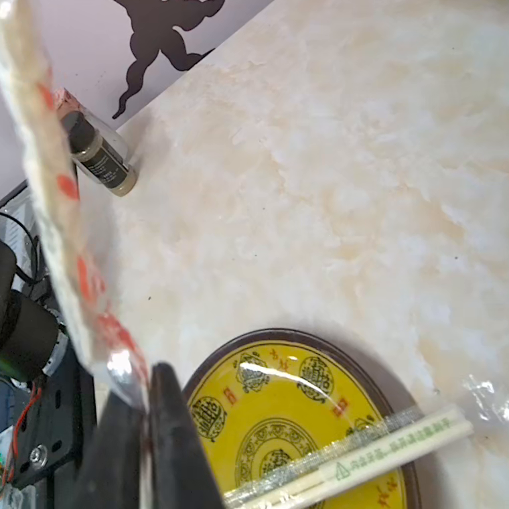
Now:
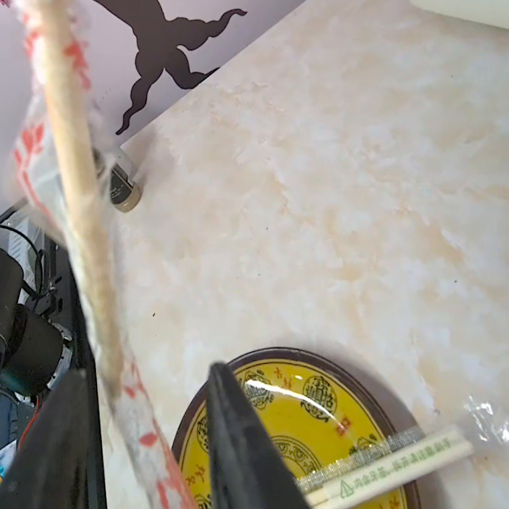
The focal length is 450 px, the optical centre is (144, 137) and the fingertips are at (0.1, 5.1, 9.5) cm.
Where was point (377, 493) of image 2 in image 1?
[373, 475]
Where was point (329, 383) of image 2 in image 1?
[325, 364]
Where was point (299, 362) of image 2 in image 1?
[295, 343]
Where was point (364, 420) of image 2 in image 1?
[361, 401]
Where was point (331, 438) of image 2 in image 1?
[327, 419]
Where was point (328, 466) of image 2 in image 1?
[324, 448]
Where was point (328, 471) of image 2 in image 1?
[324, 453]
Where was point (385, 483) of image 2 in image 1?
[381, 465]
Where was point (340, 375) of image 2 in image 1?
[337, 355]
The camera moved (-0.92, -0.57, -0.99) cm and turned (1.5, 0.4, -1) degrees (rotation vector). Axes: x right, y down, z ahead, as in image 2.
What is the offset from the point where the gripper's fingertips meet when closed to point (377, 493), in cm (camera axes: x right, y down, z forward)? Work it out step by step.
Same point in image 1: (373, 475)
Lens distortion: small
With the camera's turn undone = (373, 475) rotated by (-1.5, -0.4, 1) degrees = (368, 497)
Parallax in x = 368 - 377 = -9 px, too small to triangulate
Depth by eye ≈ 22.7 cm
Right of the camera ≈ 11.8 cm
Down from the camera ≈ 16.8 cm
Offset = (right, down, depth) - fingertips = (11.8, 16.8, 22.7) - (0.1, 5.1, 9.5) = (11.7, 11.7, 13.2) cm
Between the fingers? no
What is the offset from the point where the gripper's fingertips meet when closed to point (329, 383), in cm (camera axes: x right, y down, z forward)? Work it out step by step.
Same point in image 1: (325, 364)
Lens distortion: small
With the camera's turn undone = (325, 364) rotated by (-1.5, -0.4, 1) degrees = (320, 381)
Parallax in x = 320 - 329 = -9 px, too small to triangulate
Depth by eye ≈ 28.1 cm
Right of the camera ≈ 11.6 cm
Down from the camera ≈ 14.3 cm
Offset = (right, down, depth) - fingertips = (11.6, 14.3, 28.1) - (0.1, 5.1, 9.5) = (11.5, 9.2, 18.6) cm
Between the fingers? no
